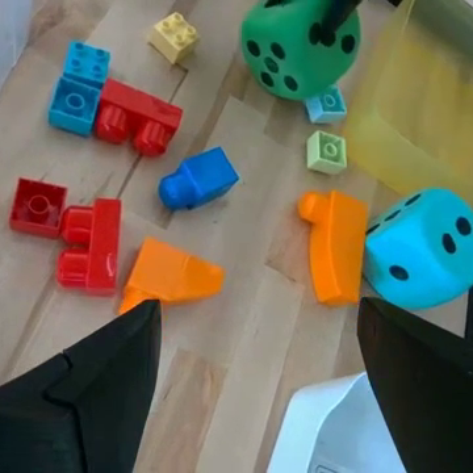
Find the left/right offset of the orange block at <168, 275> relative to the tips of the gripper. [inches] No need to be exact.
2 inches to the left
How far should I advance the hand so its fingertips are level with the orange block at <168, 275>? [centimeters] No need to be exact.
~17 centimeters
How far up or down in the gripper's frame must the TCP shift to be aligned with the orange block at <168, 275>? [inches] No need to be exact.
3 inches down
